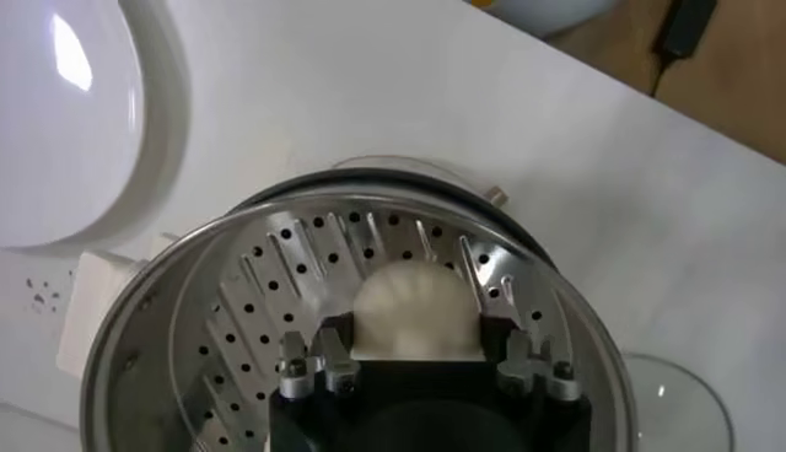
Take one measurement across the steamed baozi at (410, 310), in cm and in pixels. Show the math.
True size: about 7.3 cm
Edges: (353, 310), (478, 310)
Size in the image = 478 - 353 = 125 px
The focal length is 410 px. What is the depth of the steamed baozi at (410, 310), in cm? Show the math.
Distance = focal length * true size / size in the image = 410 * 7.3 / 125 = 23.9 cm
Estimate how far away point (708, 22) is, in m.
0.964
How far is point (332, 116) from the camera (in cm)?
37.7
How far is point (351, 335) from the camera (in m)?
0.231
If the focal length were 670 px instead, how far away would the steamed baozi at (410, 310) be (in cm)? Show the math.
Distance = focal length * true size / size in the image = 670 * 7.3 / 125 = 39.1 cm
